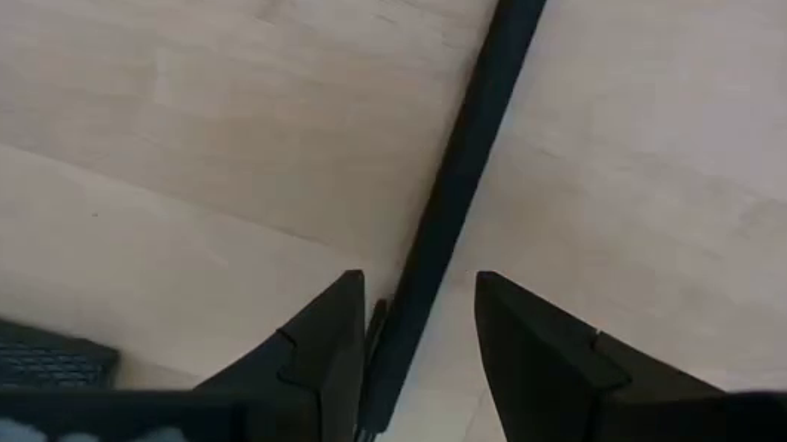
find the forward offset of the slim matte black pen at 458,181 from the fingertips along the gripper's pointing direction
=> 1.3 cm
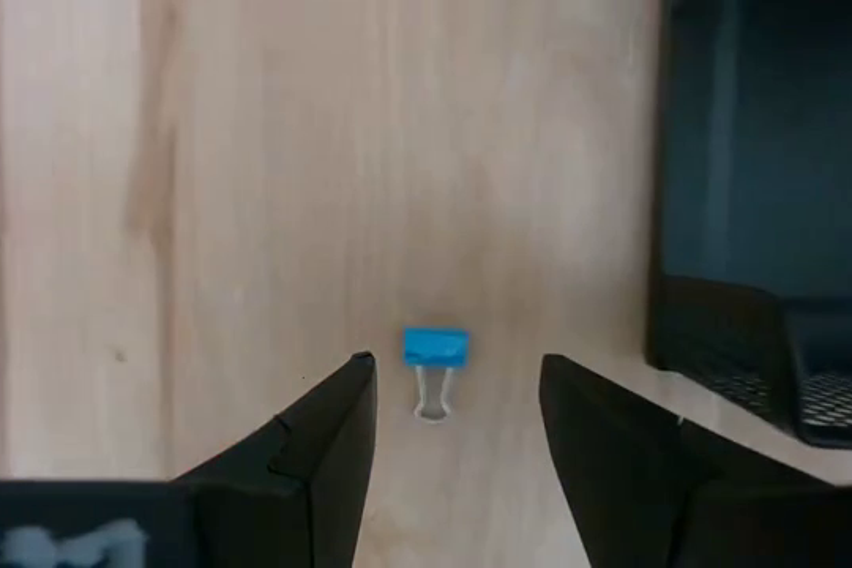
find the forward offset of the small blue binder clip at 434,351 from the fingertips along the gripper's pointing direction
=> 1.7 cm
